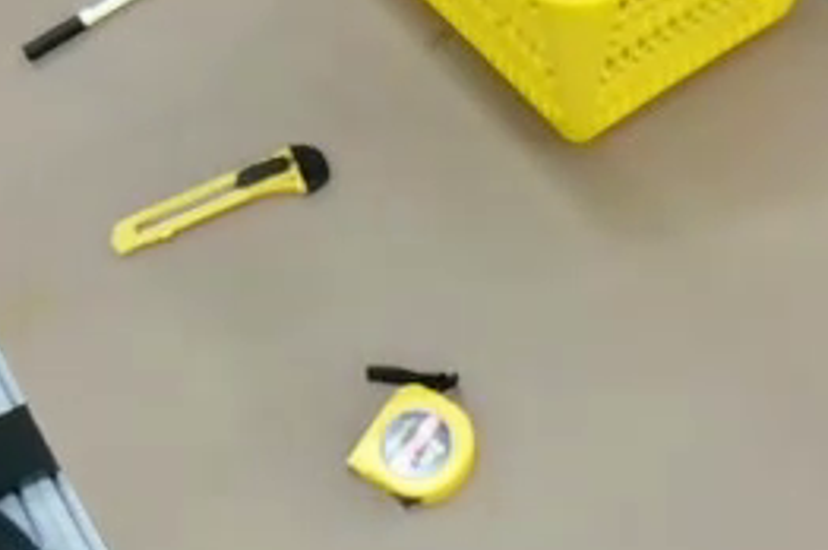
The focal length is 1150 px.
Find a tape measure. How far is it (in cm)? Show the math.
Pixel: (418, 450)
Edges: (401, 502), (429, 375)
Apparent size = √((429 − 401)² + (502 − 375)²) = 130 px
Actual size ≈ 7.3 cm
Distance from the camera = focal length × actual size / apparent size = 1150 × 7.3 / 130 = 64.6 cm
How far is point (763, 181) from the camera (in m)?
0.669
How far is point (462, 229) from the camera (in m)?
0.687
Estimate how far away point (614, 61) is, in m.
0.607
